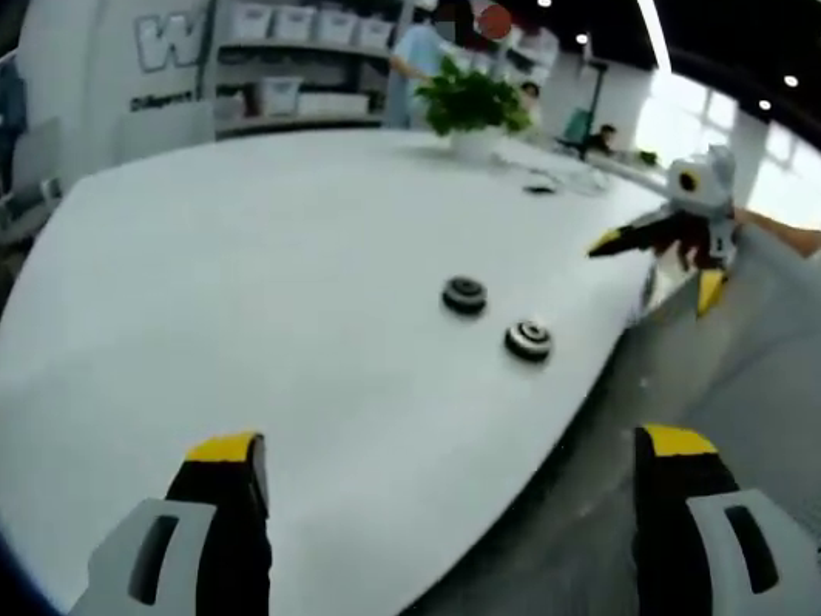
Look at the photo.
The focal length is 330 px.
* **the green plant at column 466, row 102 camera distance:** 82.6 cm
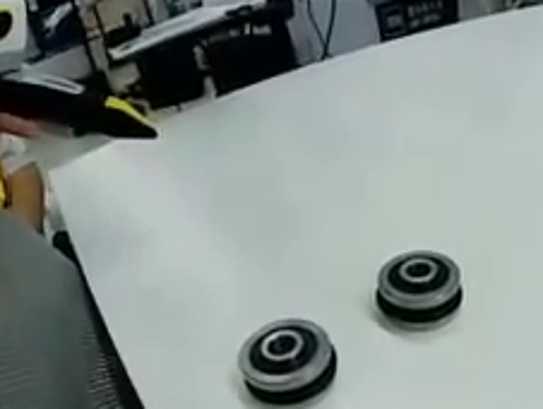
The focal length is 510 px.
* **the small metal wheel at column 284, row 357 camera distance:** 21.7 cm
